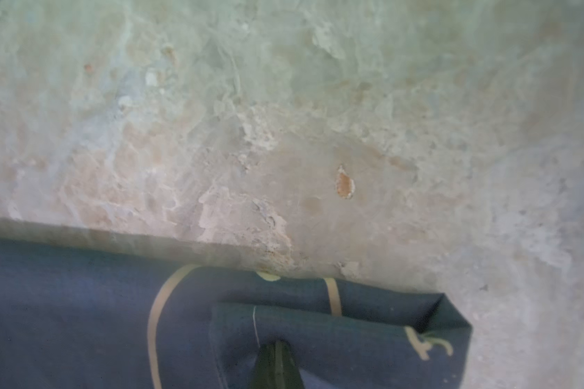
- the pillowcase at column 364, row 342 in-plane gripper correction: 3.1 cm right / 1.4 cm up
